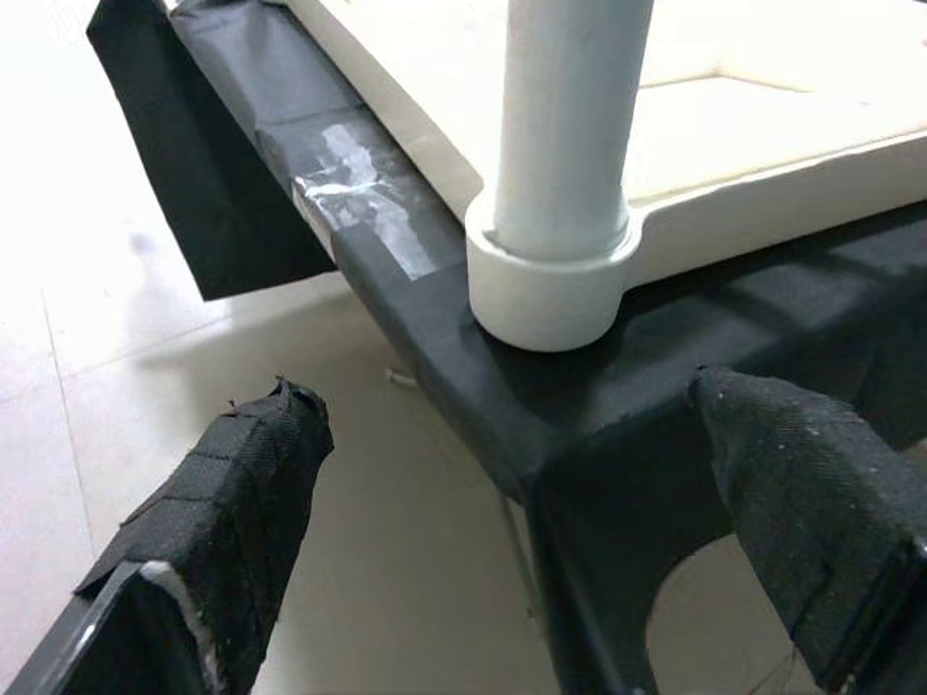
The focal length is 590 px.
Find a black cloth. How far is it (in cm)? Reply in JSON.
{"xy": [826, 506], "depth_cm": 7.0}
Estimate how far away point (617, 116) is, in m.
0.16
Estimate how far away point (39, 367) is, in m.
1.02
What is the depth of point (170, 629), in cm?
6.2
